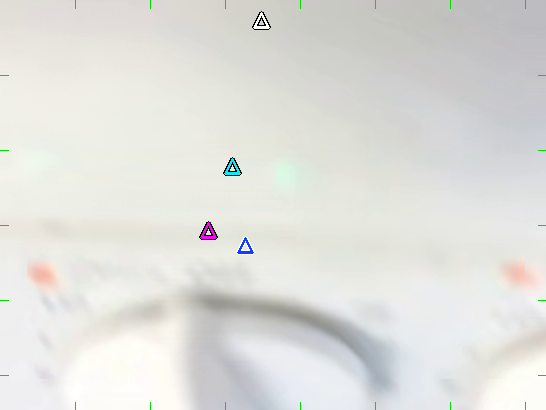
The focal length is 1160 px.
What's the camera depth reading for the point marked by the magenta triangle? 6 inches.
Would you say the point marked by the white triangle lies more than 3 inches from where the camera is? Yes.
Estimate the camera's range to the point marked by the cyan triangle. 6 inches.
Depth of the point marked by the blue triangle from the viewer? 6 inches.
